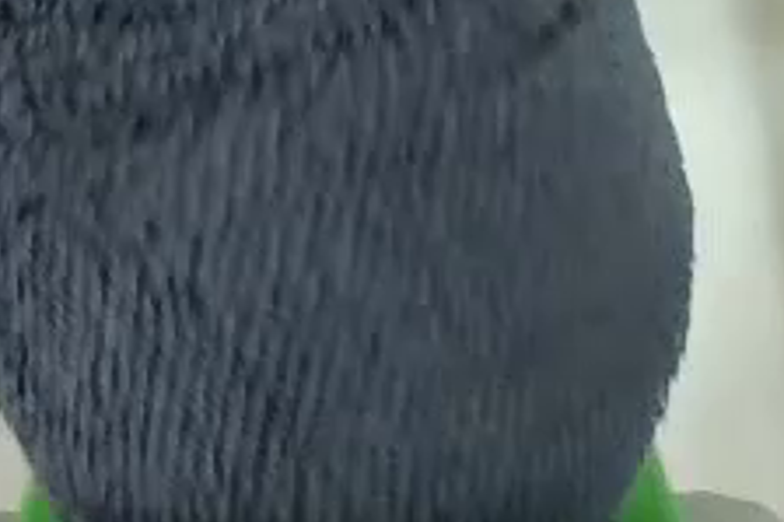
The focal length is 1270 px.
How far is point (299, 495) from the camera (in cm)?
10.2
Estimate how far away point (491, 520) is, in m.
0.104
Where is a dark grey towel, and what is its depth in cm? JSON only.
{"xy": [292, 232], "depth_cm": 9.8}
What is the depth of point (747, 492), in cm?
26.8
